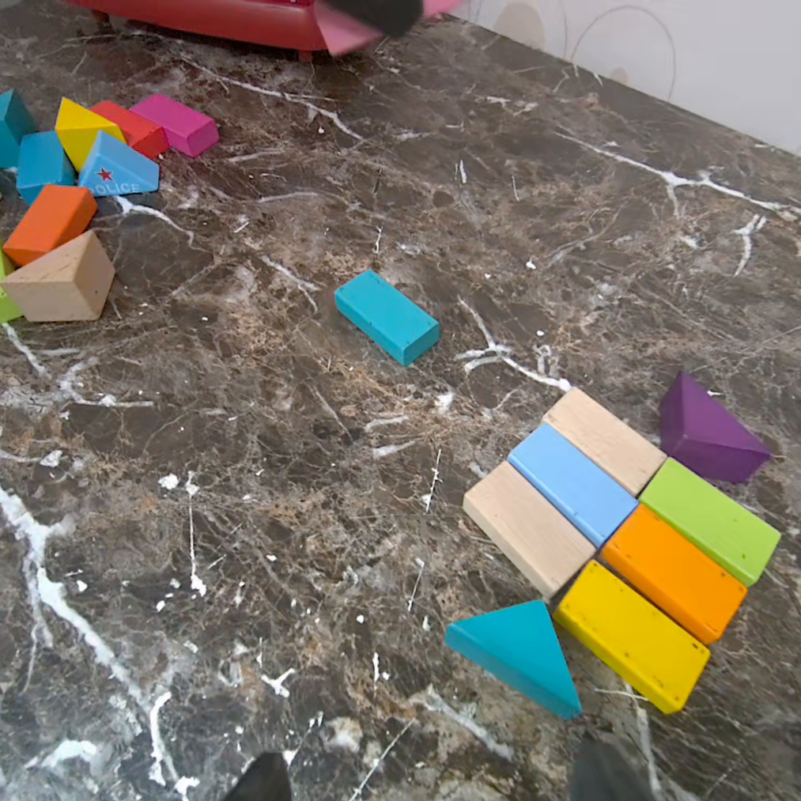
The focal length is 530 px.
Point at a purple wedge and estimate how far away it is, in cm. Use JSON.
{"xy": [707, 435], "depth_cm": 25.9}
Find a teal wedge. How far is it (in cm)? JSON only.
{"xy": [515, 655], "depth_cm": 20.6}
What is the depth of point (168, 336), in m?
0.31
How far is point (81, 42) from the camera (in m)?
0.47
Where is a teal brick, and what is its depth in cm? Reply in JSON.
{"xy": [387, 318], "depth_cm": 30.7}
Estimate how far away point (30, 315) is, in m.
0.31
